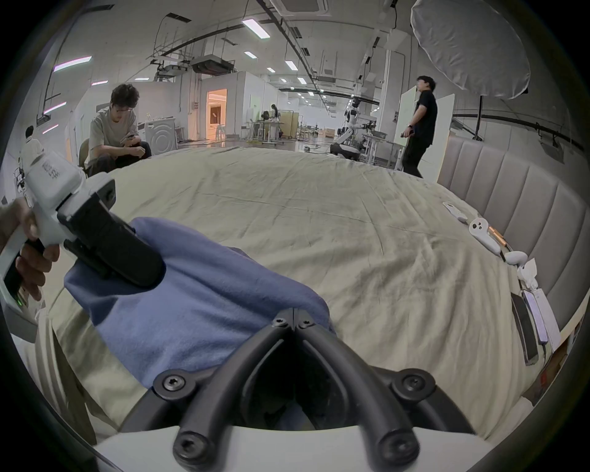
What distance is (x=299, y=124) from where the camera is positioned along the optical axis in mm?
5866

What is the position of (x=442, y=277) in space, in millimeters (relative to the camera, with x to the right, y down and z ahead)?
(219, 62, 195)

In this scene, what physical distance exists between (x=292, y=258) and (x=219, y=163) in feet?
1.737

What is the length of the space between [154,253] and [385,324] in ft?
0.827

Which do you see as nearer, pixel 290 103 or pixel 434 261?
pixel 434 261

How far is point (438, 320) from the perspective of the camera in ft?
0.458

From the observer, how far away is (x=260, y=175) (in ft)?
1.491

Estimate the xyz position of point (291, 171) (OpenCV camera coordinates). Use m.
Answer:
(-0.011, -0.204, 0.525)

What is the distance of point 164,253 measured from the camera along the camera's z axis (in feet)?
0.519

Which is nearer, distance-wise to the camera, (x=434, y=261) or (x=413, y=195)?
(x=434, y=261)

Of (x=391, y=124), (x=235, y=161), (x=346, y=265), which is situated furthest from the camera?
(x=391, y=124)

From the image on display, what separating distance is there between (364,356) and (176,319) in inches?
6.32

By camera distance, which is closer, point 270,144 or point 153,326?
point 153,326

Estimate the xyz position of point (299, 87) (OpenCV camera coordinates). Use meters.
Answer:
(0.156, -5.980, 5.338)

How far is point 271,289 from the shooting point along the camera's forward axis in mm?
133

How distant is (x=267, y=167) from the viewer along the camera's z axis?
54.2 cm

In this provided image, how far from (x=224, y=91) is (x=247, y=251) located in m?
7.966

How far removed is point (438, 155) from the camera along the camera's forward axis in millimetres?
1850

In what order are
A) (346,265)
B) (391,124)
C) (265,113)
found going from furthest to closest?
(265,113), (391,124), (346,265)

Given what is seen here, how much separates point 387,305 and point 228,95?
7.879 m

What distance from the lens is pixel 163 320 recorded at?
0.110 metres

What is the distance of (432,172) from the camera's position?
203.4 centimetres

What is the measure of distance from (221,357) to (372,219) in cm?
31.7
